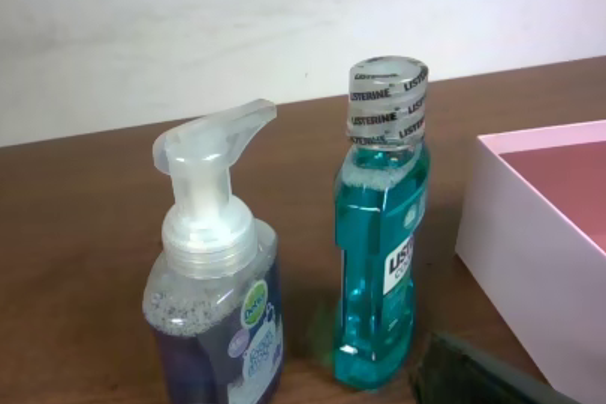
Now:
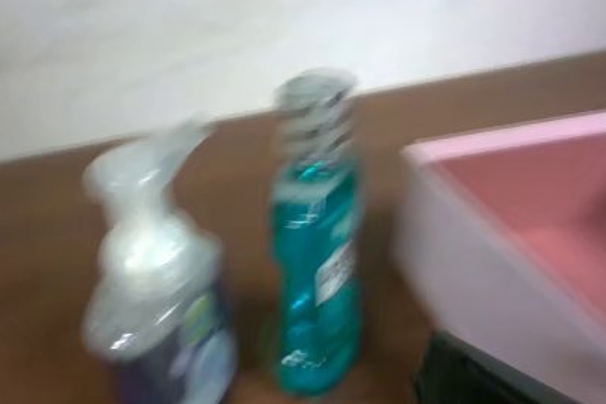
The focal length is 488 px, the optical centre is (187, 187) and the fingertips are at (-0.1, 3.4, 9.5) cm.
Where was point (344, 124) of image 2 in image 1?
[421, 109]
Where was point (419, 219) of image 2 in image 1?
[490, 213]
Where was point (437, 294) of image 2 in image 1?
[496, 294]
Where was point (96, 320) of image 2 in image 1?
[156, 295]
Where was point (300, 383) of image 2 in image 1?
[353, 375]
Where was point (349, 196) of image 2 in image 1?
[419, 185]
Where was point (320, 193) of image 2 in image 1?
[392, 180]
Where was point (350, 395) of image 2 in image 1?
[404, 391]
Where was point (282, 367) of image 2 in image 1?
[335, 357]
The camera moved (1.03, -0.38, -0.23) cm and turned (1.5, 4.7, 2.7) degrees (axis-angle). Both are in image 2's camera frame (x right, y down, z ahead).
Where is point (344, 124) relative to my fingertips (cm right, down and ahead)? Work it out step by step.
Same point in image 1: (421, 109)
Lens distortion: small
With the camera's turn undone = (421, 109) rotated by (-1.5, -4.7, -2.7) degrees = (369, 115)
Parallax in x = 369 - 344 = 25 px
Pixels from centre = 369 - 187 = 182 px
Depth = (focal length * move right - pixels from centre * move ahead) / parallax = (488 * 1.03 - 182 * (-0.23)) / 25 = (502.64 - (-41.86)) / 25 = 544.5 / 25 = 21.8 cm
Right of the camera = (x - centre x) * depth / focal length = (344 - 187) * 21.8 / 488 = 7.0 cm
Down from the camera = (y - centre y) * depth / focal length = (124 - 187) * 21.8 / 488 = -2.8 cm
From the fingertips = (right, down, depth) - fingertips = (7.0, -2.8, 21.8) - (-0.1, 3.4, 9.5) = (7.1, -6.2, 12.3) cm
Between the fingers? no
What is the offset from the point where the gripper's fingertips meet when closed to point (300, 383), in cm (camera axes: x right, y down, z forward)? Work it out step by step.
Same point in image 1: (353, 375)
Lens distortion: small
With the camera's turn undone = (353, 375) rotated by (-1.5, -4.7, -2.7) degrees = (320, 378)
Parallax in x = 320 - 300 = 20 px
Pixels from centre = 320 - 187 = 133 px
Depth = (focal length * move right - pixels from centre * move ahead) / parallax = (488 * 1.03 - 133 * (-0.23)) / 20 = (502.64 - (-30.59)) / 20 = 533.23 / 20 = 26.7 cm
Right of the camera = (x - centre x) * depth / focal length = (300 - 187) * 26.7 / 488 = 6.2 cm
Down from the camera = (y - centre y) * depth / focal length = (383 - 187) * 26.7 / 488 = 10.7 cm
From the fingertips = (right, down, depth) - fingertips = (6.2, 10.7, 26.7) - (-0.1, 3.4, 9.5) = (6.3, 7.3, 17.2) cm
Between the fingers? no
